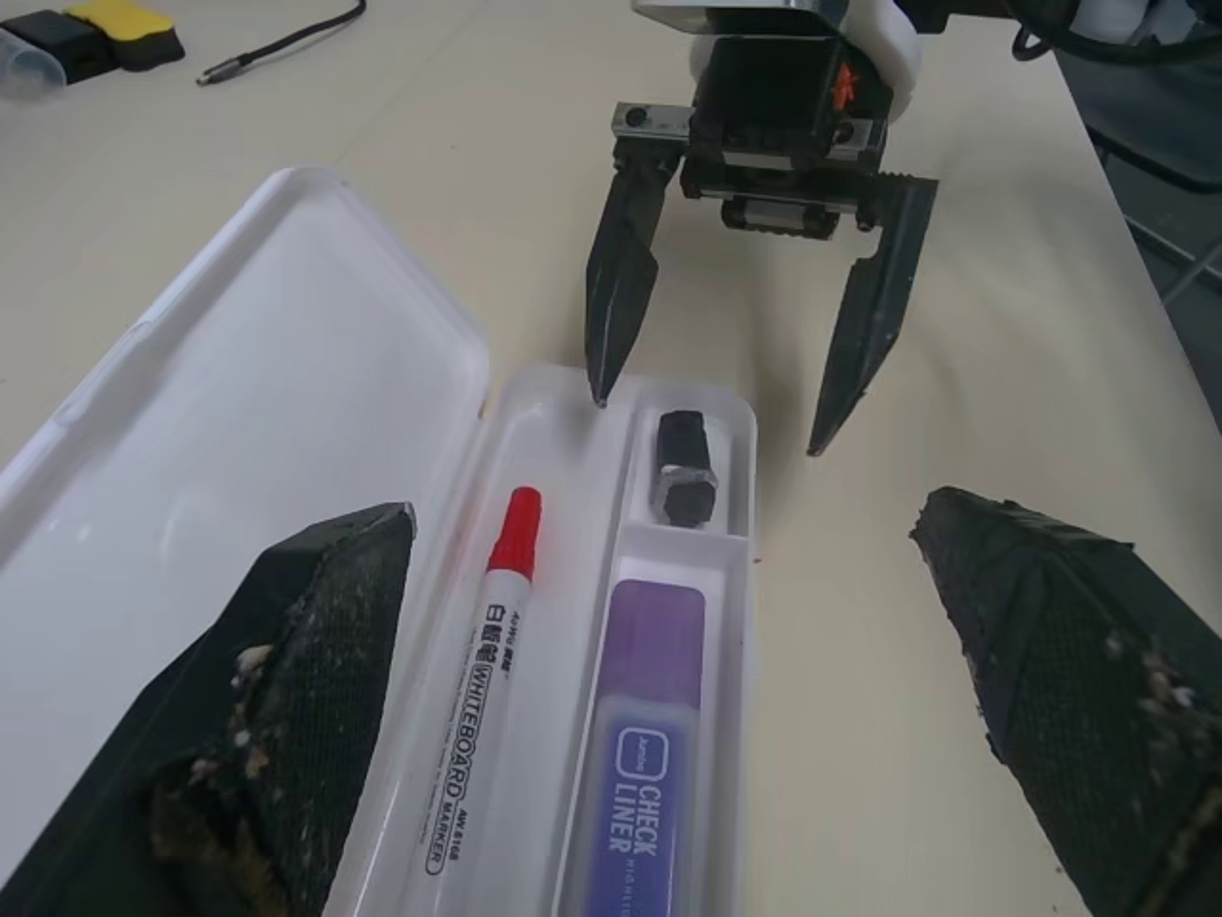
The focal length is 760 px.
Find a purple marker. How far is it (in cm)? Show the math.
Position in the image: (638, 784)
Endpoints: (589, 747), (696, 752)
Size in the image = sqrt((696 - 589)**2 + (752 - 747)**2) = 107 px
Actual size ~ 2.5 cm
Depth = focal length * actual size / size in the image = 760 * 2.5 / 107 = 17.8 cm
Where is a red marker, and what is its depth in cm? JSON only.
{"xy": [440, 879], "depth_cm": 16.2}
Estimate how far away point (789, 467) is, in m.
0.26
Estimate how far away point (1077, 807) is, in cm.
7.0
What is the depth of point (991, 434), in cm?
26.8
